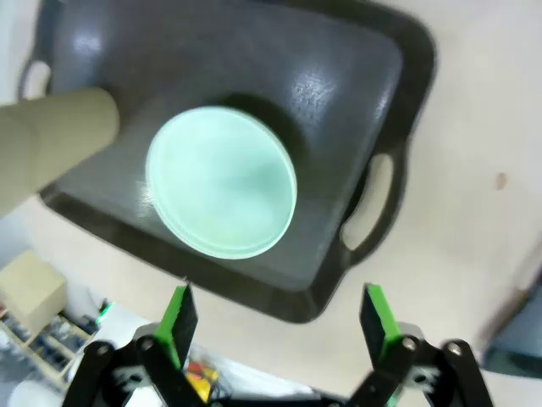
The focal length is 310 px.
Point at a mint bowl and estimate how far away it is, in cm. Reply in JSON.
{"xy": [223, 180], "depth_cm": 26.0}
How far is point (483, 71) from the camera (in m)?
0.177
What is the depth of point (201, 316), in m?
0.377
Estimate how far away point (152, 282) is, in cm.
37.2
